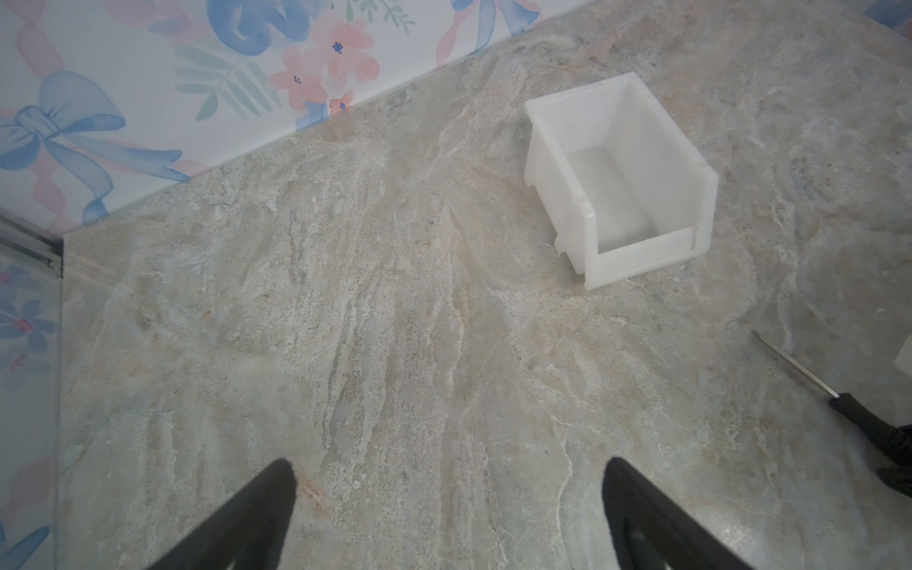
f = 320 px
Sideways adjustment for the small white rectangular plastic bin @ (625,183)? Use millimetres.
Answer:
Laterally, the small white rectangular plastic bin @ (625,183) lies away from the gripper tips by 199 mm right.
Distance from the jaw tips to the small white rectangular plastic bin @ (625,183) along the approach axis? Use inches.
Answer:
Depth-wise, along the approach, the small white rectangular plastic bin @ (625,183) lies in front of the fingers by 12.3 in.
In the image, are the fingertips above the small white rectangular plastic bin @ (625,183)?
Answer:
No.
